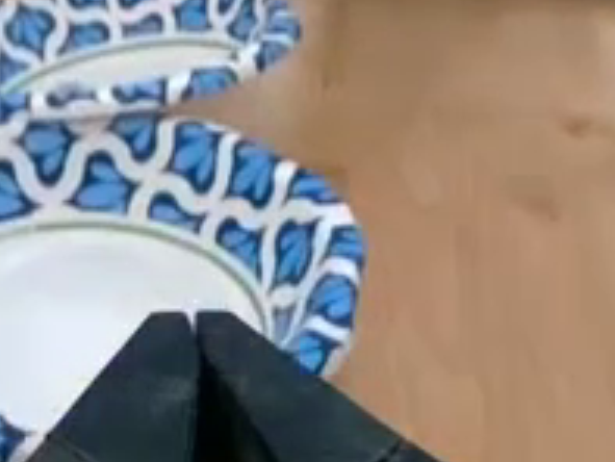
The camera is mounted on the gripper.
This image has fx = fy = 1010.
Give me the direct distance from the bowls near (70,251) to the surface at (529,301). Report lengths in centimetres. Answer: 18.1 centimetres
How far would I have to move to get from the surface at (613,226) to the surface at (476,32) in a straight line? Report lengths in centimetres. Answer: 20.5 centimetres
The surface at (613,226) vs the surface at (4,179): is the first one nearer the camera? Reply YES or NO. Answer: NO
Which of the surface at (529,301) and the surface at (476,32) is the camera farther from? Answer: the surface at (476,32)
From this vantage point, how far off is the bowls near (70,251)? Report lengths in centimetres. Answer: 37.9 centimetres
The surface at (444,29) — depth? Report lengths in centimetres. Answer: 64.2 centimetres
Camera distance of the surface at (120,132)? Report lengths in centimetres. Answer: 38.7 centimetres
